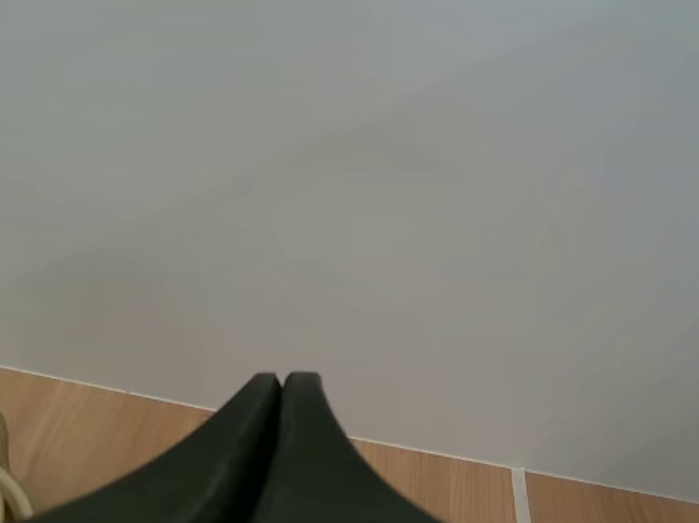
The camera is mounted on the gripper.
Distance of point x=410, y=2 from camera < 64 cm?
Yes.

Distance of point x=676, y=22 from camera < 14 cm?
No.

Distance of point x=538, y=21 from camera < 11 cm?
No.

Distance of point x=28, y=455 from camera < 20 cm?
No.

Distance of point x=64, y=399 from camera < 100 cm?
Yes.

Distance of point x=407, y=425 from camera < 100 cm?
Yes.

